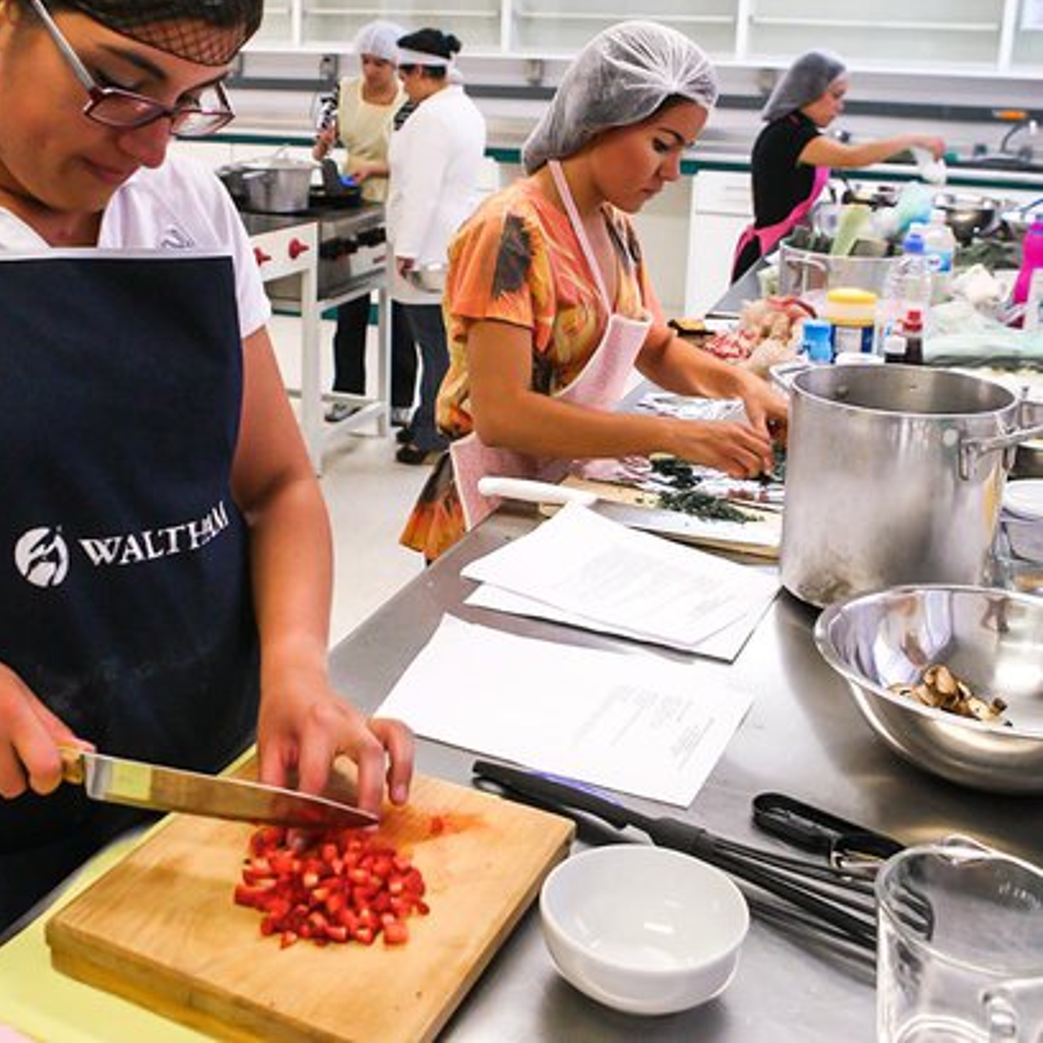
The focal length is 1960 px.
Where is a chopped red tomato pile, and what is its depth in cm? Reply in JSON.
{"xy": [331, 888], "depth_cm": 117.6}
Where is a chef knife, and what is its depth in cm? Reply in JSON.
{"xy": [203, 793], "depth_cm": 120.4}
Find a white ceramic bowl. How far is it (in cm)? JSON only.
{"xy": [642, 926], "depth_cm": 117.5}
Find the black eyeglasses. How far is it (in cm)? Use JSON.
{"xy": [129, 100], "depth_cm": 123.2}
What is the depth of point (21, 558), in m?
1.301
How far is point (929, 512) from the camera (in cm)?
152.8
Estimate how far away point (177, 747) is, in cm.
142.1
